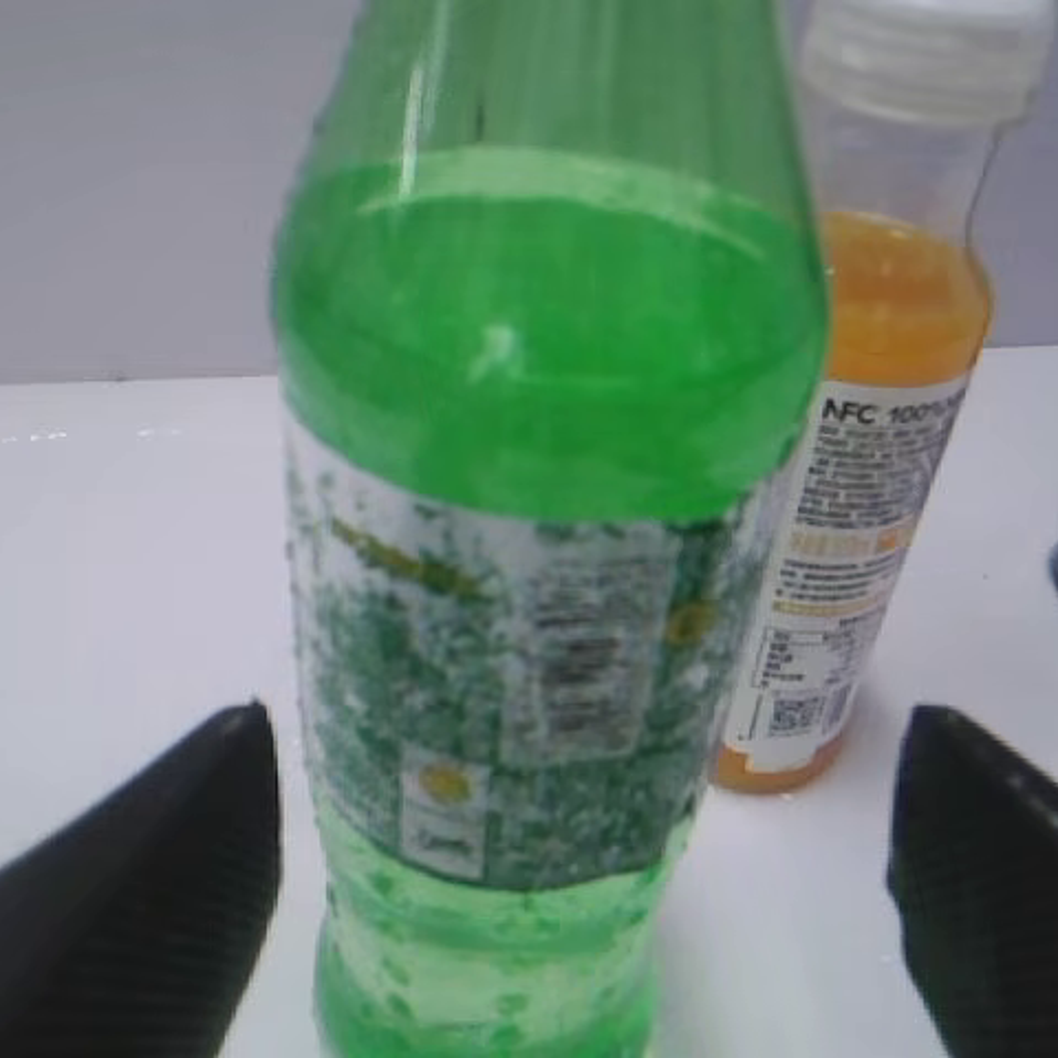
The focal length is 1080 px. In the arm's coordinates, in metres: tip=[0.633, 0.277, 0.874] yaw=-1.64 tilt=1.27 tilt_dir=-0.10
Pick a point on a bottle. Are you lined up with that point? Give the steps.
Bottle: pixel (541, 554)
Where the gripper would land if it went straight down: (586, 788)
Error right in the picture: about -0.007 m
Error up in the picture: about 0.004 m
Picture right, in the arm's axes = (cos(yaw), sin(yaw)) = (cos(-1.64), sin(-1.64)) = (-0.069, -0.998)
Picture up, in the arm's axes = (-sin(yaw), cos(yaw)) = (0.998, -0.069)
Move = error right * picture right + error up * picture up = -0.007 * (-0.069, -0.998) + 0.004 * (0.998, -0.069) = (0.004, 0.007) m
Goal = tip + move = (0.633, 0.277) + (0.004, 0.007) = (0.637, 0.284) m
Distance to move = sqrt(0.004^2 + 0.007^2) = 0.008 m
Lined up (within 0.02 m)? 0.008 < 0.02, so yes
